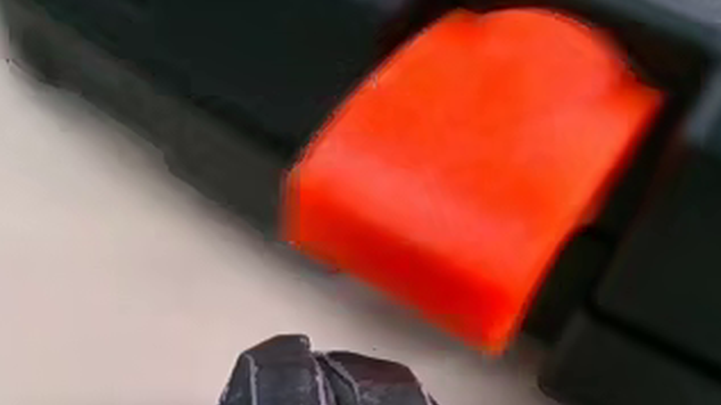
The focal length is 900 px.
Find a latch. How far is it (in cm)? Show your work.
Position in the image: (474, 167)
Endpoints: (362, 81), (581, 228)
Span in pixels = √((581 - 362)² + (228 - 81)²) = 264 px
Actual span ≈ 2.9 cm
Depth = focal length · actual span / span in pixels = 900 · 2.9 / 264 = 9.9 cm
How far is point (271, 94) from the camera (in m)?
0.133
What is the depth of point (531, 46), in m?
0.104
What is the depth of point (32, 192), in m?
0.167
